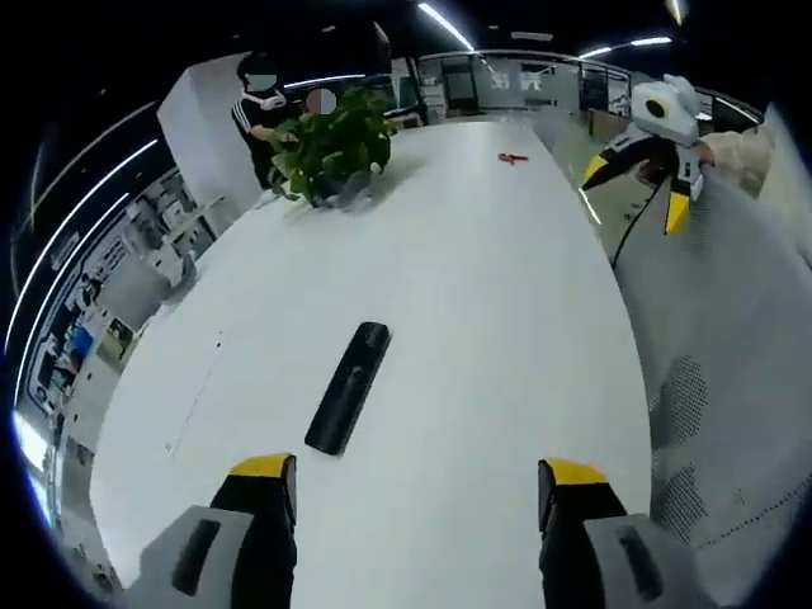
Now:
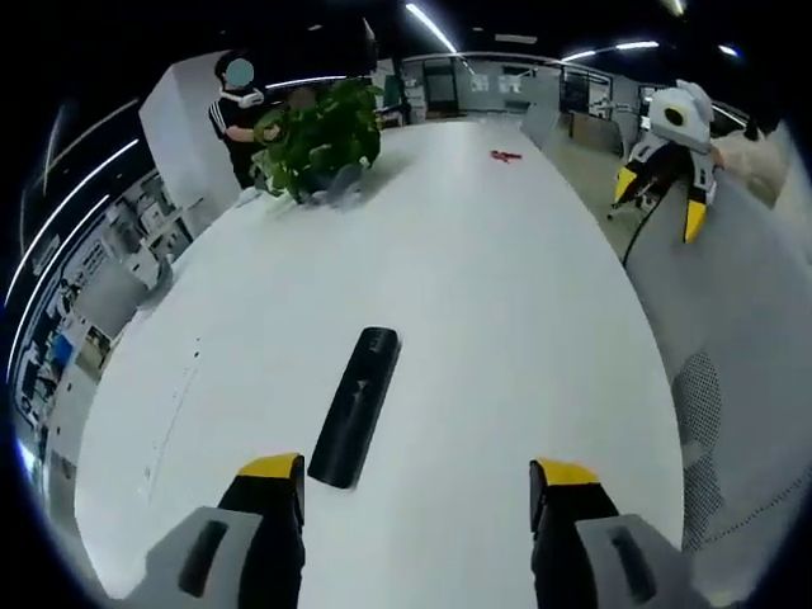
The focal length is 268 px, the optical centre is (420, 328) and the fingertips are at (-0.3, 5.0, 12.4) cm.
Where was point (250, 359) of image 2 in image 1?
[265, 350]
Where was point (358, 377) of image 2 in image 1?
[352, 364]
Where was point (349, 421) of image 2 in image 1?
[342, 400]
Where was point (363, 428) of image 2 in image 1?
[352, 406]
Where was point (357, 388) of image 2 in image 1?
[350, 373]
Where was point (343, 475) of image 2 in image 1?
[333, 443]
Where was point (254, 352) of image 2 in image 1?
[269, 343]
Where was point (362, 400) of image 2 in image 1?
[353, 383]
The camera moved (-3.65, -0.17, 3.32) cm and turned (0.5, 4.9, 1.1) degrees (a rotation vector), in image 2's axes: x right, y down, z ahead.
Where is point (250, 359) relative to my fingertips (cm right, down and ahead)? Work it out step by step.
Match in image 1: (265, 350)
Lens distortion: too large to triangulate
Depth ≈ 27.1 cm
Right of the camera ≈ -20.1 cm
Down from the camera ≈ 3.7 cm
Offset = (right, down, depth) - fingertips = (-20.1, 3.7, 27.1) - (-0.3, 5.0, 12.4) = (-19.8, -1.3, 14.7) cm
Between the fingers? no
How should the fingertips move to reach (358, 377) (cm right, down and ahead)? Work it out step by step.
Match in image 1: (352, 364)
Lens distortion: small
Without the rotation = (352, 364) rotated by (-0.5, -4.9, -1.1) degrees = (328, 369)
Shift in x = 328 - 358 = -30 px
Pixels from centre = 328 - 420 = -92 px
Depth = (focal length × move right - pixels from centre × move ahead) / shift = (268 × (-3.65) - (-92) × 3.32) / (-30) = (-978.2 - (-305.44)) / (-30) = -672.76 / (-30) = 22.4 cm
Right of the camera ≈ -5.3 cm
Down from the camera ≈ 4.2 cm
Offset = (right, down, depth) - fingertips = (-5.3, 4.2, 22.4) - (-0.3, 5.0, 12.4) = (-5.0, -0.8, 10.0) cm
Between the fingers? no
